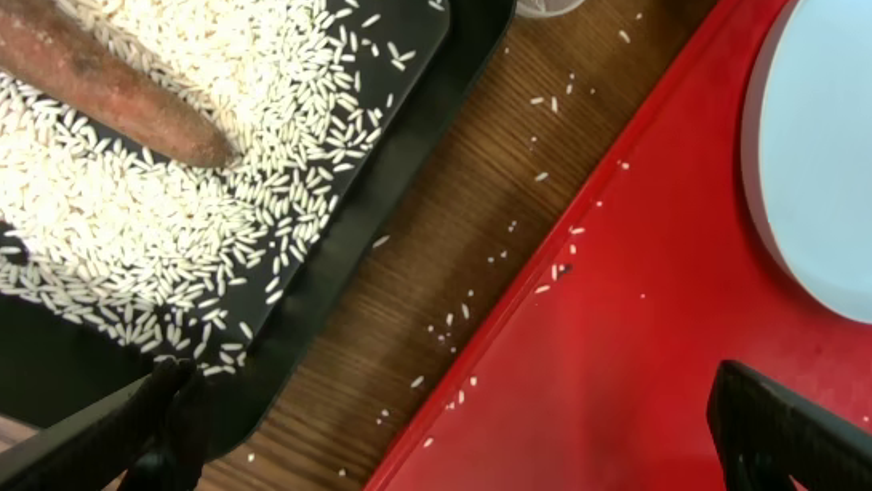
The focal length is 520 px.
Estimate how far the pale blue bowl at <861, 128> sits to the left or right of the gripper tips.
Right by 7.7 in.
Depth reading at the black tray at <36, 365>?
6.1 in.
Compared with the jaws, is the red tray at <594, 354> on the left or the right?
Right.
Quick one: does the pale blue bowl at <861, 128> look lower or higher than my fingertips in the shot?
Higher.
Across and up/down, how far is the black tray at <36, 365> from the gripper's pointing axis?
Left by 5.0 in / down by 1.5 in.
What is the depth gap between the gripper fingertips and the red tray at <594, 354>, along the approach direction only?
4.1 in.
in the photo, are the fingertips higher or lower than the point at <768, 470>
Higher.
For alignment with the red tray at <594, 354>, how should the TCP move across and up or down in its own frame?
Right by 2.3 in / down by 3.4 in.
